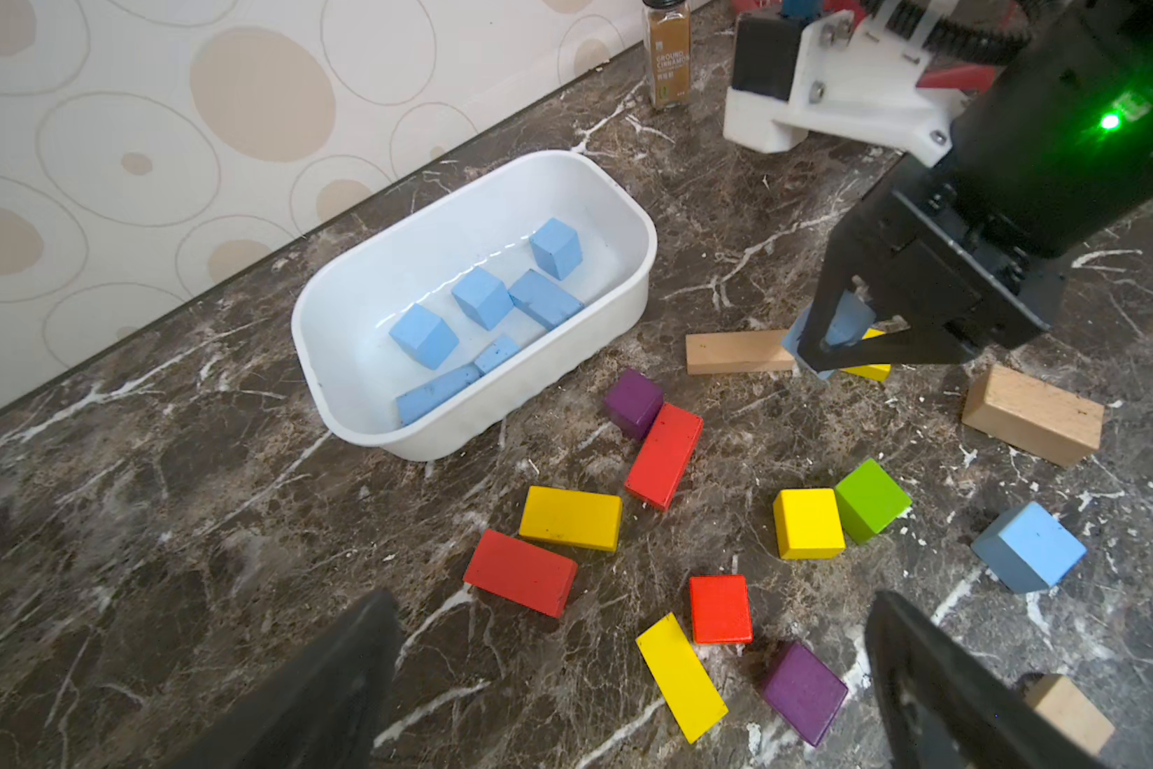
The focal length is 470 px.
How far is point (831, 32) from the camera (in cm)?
17.1
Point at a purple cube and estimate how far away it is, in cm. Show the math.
Position in the image: (634, 401)
Edges: (618, 426), (650, 380)
Size in the image = √((650 − 618)² + (426 − 380)²) = 56 px
Physical size ≈ 3.5 cm
Distance from the camera = focal length × physical size / size in the image = 470 × 3.5 / 56 = 29.4 cm
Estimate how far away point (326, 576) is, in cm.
29.9
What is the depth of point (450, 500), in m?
0.317
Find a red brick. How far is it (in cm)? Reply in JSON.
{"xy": [664, 456], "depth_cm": 30.2}
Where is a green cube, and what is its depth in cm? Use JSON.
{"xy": [872, 499], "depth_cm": 26.2}
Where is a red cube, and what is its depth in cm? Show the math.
Position in the image: (721, 609)
Edges: (691, 612), (749, 608)
Size in the image = √((749 − 691)² + (612 − 608)²) = 58 px
Physical size ≈ 3.0 cm
Distance from the camera = focal length × physical size / size in the image = 470 × 3.0 / 58 = 24.3 cm
